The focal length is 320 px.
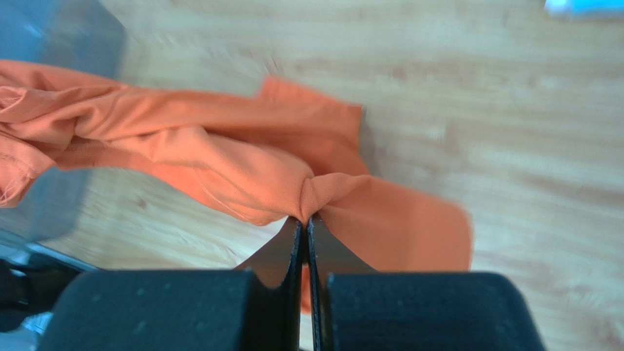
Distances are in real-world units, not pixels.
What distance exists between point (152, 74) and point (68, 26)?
18.0 cm

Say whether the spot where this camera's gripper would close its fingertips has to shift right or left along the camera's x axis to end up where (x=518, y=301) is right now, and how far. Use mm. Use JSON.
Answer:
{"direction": "right", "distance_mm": 22}

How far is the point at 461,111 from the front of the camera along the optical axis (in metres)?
0.380

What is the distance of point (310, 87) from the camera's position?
446 mm

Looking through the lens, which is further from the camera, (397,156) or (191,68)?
(191,68)

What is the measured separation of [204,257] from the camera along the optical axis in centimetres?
45.2

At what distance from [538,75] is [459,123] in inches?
3.99

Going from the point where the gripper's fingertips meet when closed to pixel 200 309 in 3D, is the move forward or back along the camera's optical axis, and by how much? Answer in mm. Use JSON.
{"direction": "back", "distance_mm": 118}

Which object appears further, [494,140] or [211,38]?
[211,38]

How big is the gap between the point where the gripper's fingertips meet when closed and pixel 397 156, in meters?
0.272

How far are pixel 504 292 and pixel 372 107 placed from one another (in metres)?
0.400

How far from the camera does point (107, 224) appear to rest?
1.687ft

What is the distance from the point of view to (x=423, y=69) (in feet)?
1.320

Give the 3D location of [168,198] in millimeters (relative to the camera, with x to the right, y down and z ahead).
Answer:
(-217, 37, 487)

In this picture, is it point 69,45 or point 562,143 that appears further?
point 69,45

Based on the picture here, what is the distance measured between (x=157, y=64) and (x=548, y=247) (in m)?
0.618

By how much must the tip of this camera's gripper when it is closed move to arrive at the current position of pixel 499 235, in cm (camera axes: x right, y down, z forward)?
(21.4, 5.1, 19.7)

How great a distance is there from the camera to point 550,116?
1.152 ft

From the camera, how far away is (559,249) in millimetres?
328

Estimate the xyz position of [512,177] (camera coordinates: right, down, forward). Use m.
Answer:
(0.231, 0.003, 0.353)

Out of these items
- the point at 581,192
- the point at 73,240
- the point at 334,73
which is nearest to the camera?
the point at 581,192

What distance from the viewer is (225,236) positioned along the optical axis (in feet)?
1.466

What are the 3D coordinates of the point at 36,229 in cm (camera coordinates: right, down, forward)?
(-43.7, 8.9, 50.0)

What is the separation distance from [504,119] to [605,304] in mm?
212

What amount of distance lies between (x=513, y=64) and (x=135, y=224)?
0.576 metres

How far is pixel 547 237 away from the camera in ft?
1.093

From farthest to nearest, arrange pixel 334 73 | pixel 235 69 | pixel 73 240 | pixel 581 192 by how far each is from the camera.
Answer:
pixel 73 240, pixel 235 69, pixel 334 73, pixel 581 192
